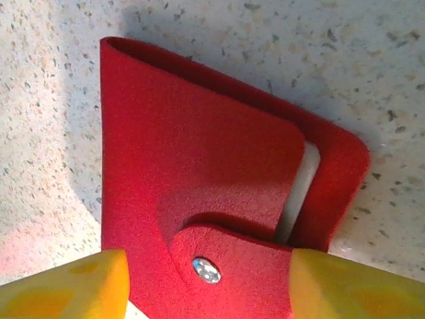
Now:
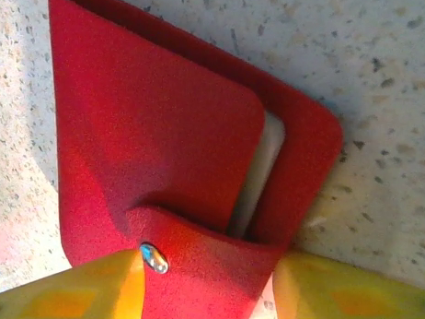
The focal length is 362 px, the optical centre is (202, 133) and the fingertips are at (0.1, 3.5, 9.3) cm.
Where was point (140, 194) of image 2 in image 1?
[190, 214]
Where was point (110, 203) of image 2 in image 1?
[160, 222]
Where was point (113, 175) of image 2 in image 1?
[163, 198]
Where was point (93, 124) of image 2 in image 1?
[143, 154]
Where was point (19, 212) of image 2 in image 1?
[43, 228]
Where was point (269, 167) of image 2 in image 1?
[308, 187]
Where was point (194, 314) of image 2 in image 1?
[242, 318]
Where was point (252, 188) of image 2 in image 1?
[293, 205]
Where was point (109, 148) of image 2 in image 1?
[158, 175]
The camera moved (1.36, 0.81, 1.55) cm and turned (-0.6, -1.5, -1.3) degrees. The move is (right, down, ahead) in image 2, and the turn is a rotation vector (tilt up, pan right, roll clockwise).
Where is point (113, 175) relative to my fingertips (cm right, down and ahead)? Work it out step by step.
In image 1: (163, 198)
Lens distortion: small
Corrected for the turn = (163, 198) rotated by (0.6, 1.5, 1.3) degrees = (171, 193)
Disparity in x = 171 - 113 = 58 px
Pixels from centre = 171 - 202 = -31 px
Depth = (focal length * move right - pixels from centre * move ahead) / disparity = (362 * 1.36 - (-31) * 1.55) / 58 = (492.32 - (-48.05)) / 58 = 540.37 / 58 = 9.3 cm
Right of the camera = (x - centre x) * depth / focal length = (113 - 202) * 9.3 / 362 = -2.3 cm
Down from the camera = (y - centre y) * depth / focal length = (175 - 133) * 9.3 / 362 = 1.1 cm
Offset = (right, down, depth) - fingertips = (-2.3, 1.1, 9.3) - (0.1, 3.5, 9.3) = (-2.4, -2.4, 0.0) cm
Between the fingers? no
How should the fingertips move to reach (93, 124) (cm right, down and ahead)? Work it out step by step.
In image 1: (143, 154)
Lens distortion: small
Corrected for the turn = (143, 154) rotated by (0.6, 1.5, 1.3) degrees = (152, 149)
Disparity in x = 152 - 93 = 59 px
Pixels from centre = 152 - 202 = -50 px
Depth = (focal length * move right - pixels from centre * move ahead) / disparity = (362 * 1.36 - (-50) * 1.55) / 59 = (492.32 - (-77.5)) / 59 = 569.82 / 59 = 9.7 cm
Right of the camera = (x - centre x) * depth / focal length = (93 - 202) * 9.7 / 362 = -2.9 cm
Down from the camera = (y - centre y) * depth / focal length = (124 - 133) * 9.7 / 362 = -0.2 cm
Offset = (right, down, depth) - fingertips = (-2.9, -0.2, 9.7) - (0.1, 3.5, 9.3) = (-3.0, -3.7, 0.4) cm
Between the fingers? no
